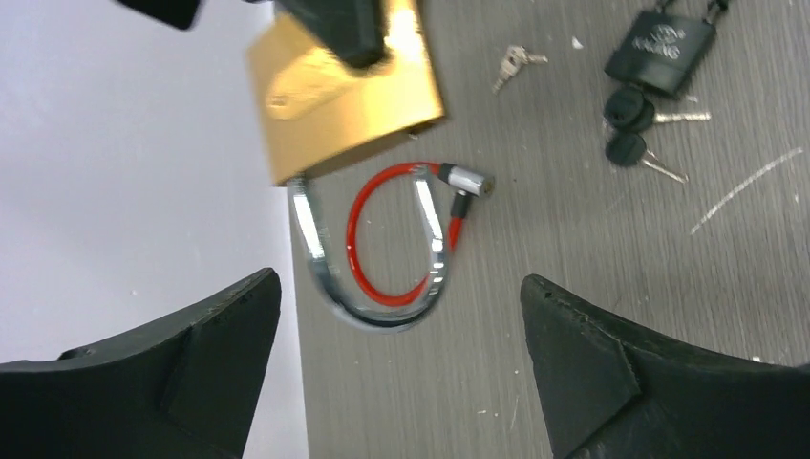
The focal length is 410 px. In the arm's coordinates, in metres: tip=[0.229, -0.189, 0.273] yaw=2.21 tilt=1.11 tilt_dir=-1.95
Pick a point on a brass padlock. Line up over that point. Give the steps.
Brass padlock: at (338, 110)
Spot straight below the gripper: (639, 253)
Gap right in the image ~ 0.009 m (as if seen from straight overhead; perspective puts the point's pixel left of the landing spot)
Gap up in the image ~ 0.053 m
Image right, in the arm's axes = (cos(yaw), sin(yaw)) = (cos(2.21), sin(2.21)) = (-0.597, 0.803)
Image up, in the arm's axes = (-sin(yaw), cos(yaw)) = (-0.803, -0.597)
Move = gap right * image right + gap up * image up = 0.009 * (-0.597, 0.803) + 0.053 * (-0.803, -0.597) = (-0.048, -0.024) m
Target = tip + move = (0.229, -0.189) + (-0.048, -0.024) = (0.181, -0.213) m
Distance to move = sqrt((-0.048)**2 + (-0.024)**2) = 0.054 m
Lined up already (within 0.02 m)? 0.054 >= 0.02, so no
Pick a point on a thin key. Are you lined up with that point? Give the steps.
Thin key: at (628, 153)
Spot straight below the gripper: (639, 253)
Gap right in the image ~ -0.004 m
Gap up in the image ~ 0.078 m
Image right, in the arm's axes = (cos(yaw), sin(yaw)) = (cos(2.21), sin(2.21)) = (-0.597, 0.803)
Image up, in the arm's axes = (-sin(yaw), cos(yaw)) = (-0.803, -0.597)
Move = gap right * image right + gap up * image up = -0.004 * (-0.597, 0.803) + 0.078 * (-0.803, -0.597) = (-0.060, -0.050) m
Target = tip + move = (0.229, -0.189) + (-0.060, -0.050) = (0.169, -0.239) m
Distance to move = sqrt((-0.060)**2 + (-0.050)**2) = 0.078 m
Lined up (within 0.02 m)? 0.078 >= 0.02, so no
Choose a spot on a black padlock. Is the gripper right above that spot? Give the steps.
Black padlock: at (668, 42)
Spot straight below the gripper: (639, 253)
Gap right in the image ~ 0.028 m
Gap up in the image ~ 0.149 m
Image right, in the arm's axes = (cos(yaw), sin(yaw)) = (cos(2.21), sin(2.21)) = (-0.597, 0.803)
Image up, in the arm's axes = (-sin(yaw), cos(yaw)) = (-0.803, -0.597)
Move = gap right * image right + gap up * image up = 0.028 * (-0.597, 0.803) + 0.149 * (-0.803, -0.597) = (-0.136, -0.066) m
Target = tip + move = (0.229, -0.189) + (-0.136, -0.066) = (0.093, -0.255) m
Distance to move = sqrt((-0.136)**2 + (-0.066)**2) = 0.151 m
Lined up (within 0.02 m)? 0.151 >= 0.02, so no
